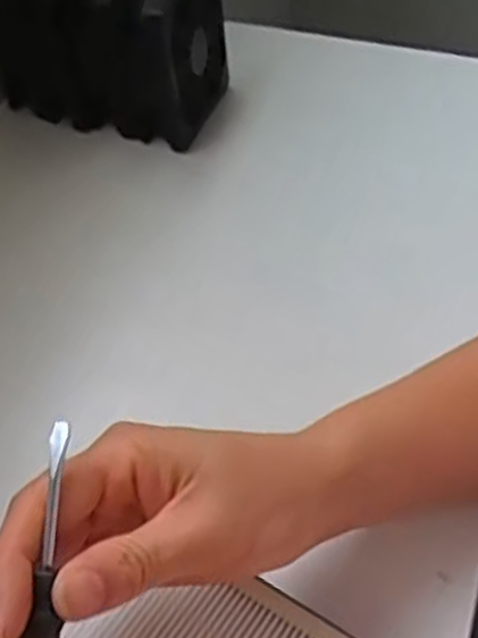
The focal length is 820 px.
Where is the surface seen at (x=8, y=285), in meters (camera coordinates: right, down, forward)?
(-0.138, -0.020, 0.484)

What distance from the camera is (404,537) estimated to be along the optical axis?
0.368m

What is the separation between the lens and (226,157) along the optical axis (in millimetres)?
584

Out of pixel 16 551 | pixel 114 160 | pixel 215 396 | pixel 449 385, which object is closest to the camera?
pixel 16 551

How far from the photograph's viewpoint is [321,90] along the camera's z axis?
63.9 centimetres

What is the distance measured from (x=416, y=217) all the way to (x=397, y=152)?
56 millimetres

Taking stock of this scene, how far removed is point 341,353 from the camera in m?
0.516

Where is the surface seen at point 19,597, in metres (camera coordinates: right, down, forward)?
(-0.065, 0.082, 0.231)

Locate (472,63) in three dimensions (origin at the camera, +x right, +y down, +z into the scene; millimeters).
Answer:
(174, -191, 652)

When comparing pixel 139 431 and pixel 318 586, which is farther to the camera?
pixel 318 586

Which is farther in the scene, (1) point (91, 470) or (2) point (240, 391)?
(2) point (240, 391)

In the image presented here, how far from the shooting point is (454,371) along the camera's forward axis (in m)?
0.365

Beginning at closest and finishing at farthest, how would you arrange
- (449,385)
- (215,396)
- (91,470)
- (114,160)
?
(91,470) < (449,385) < (215,396) < (114,160)

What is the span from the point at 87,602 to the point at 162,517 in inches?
1.58

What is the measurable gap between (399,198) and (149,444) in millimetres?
354

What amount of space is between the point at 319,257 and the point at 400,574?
0.246 m

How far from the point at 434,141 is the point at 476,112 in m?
0.042

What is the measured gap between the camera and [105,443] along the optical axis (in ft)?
0.896

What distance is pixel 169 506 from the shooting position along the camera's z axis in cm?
27.0

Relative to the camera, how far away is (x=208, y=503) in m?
0.267

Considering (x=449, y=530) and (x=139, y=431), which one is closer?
(x=139, y=431)

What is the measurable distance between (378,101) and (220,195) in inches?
5.98

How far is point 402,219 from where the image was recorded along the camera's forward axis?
22.33 inches
